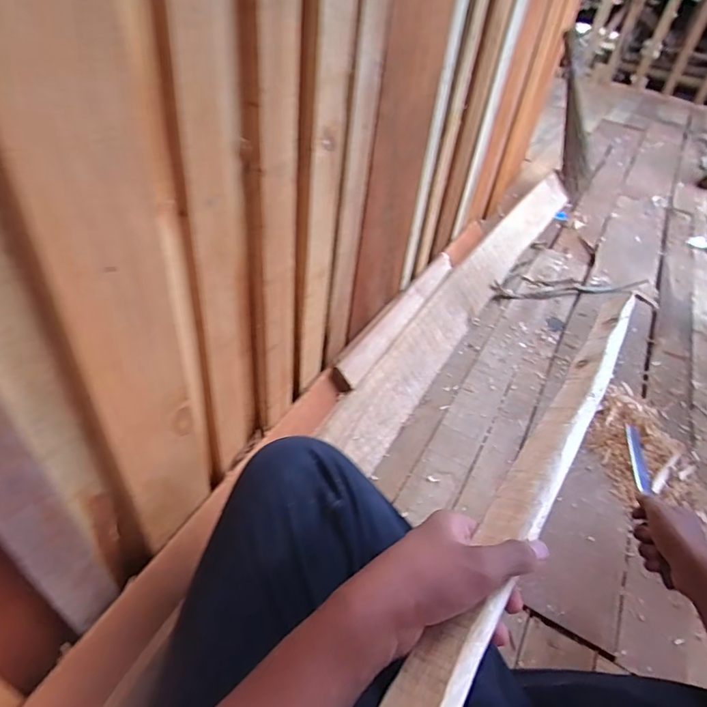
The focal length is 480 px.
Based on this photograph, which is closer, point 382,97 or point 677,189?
point 382,97

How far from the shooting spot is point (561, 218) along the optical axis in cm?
159.0

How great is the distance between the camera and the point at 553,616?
65.6 cm

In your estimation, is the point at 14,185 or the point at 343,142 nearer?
the point at 14,185

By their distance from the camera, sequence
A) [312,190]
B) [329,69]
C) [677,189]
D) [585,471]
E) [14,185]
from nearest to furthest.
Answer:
[14,185] < [329,69] < [312,190] < [585,471] < [677,189]

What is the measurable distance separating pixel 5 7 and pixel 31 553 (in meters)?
0.385

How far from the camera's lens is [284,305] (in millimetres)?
595

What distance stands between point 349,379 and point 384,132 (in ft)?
1.252

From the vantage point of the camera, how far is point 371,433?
0.800m

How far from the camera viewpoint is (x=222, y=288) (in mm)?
486

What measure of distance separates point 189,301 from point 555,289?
1.107 m

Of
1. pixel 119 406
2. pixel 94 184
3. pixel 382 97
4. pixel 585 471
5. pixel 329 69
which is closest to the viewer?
pixel 94 184

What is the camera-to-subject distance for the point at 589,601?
2.213ft

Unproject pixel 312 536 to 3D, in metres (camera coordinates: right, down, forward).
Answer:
(-0.038, 0.168, 0.436)

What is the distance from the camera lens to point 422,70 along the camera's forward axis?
703 mm

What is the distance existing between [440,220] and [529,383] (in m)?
0.415

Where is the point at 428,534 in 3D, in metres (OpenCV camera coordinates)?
(0.050, 0.121, 0.318)

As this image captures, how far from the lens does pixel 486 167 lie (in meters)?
1.307

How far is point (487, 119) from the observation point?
111.7cm

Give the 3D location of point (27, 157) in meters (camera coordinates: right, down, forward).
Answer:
(-0.184, -0.111, 0.269)

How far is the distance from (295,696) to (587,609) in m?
0.565

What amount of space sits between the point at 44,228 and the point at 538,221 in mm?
1420

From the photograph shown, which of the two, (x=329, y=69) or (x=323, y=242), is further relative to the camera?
(x=323, y=242)
